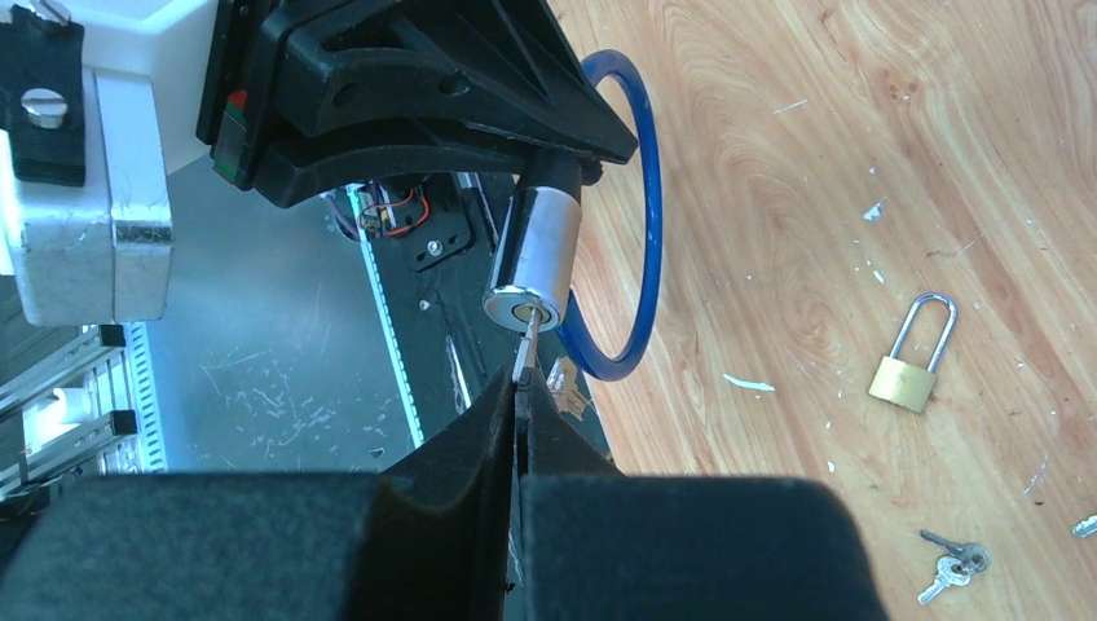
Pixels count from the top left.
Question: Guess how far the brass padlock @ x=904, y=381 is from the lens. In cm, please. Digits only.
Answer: 33

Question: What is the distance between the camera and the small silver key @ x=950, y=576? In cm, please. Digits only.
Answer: 32

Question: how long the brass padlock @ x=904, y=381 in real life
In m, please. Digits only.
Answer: 0.07

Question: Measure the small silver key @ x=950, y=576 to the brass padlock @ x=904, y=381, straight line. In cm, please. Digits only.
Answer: 11

